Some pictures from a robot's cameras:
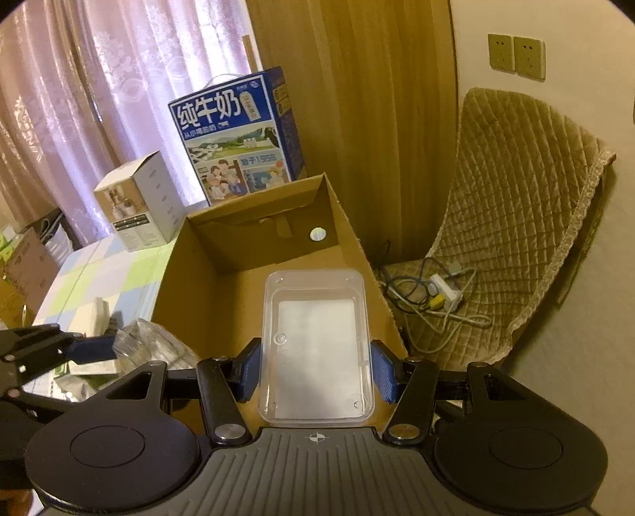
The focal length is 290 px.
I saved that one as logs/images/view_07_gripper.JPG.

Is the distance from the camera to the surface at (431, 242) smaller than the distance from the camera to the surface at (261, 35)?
nope
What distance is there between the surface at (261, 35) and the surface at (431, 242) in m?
About 0.810 metres apart.
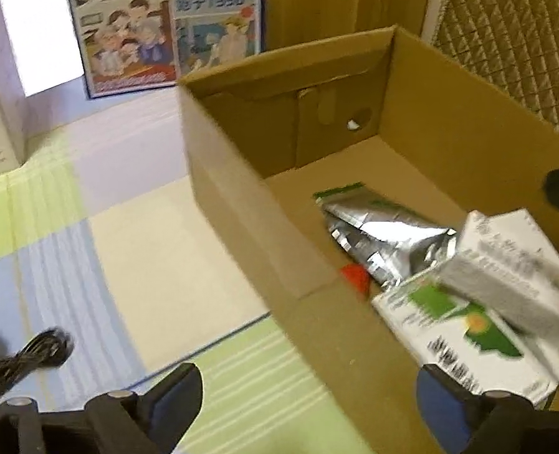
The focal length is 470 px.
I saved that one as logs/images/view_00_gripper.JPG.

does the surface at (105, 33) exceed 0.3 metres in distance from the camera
yep
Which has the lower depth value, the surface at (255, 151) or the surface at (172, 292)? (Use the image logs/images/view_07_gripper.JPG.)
The surface at (172, 292) is closest.
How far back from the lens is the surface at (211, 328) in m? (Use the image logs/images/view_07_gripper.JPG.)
Roughly 0.385 metres from the viewpoint.
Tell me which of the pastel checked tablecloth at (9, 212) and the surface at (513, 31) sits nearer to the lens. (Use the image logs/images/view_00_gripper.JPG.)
The pastel checked tablecloth at (9, 212) is nearer the lens.
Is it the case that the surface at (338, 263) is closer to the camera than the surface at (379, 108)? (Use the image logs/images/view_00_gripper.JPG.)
yep
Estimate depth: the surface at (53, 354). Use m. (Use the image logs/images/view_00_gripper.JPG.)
The camera is 0.298 metres from the surface at (53, 354).
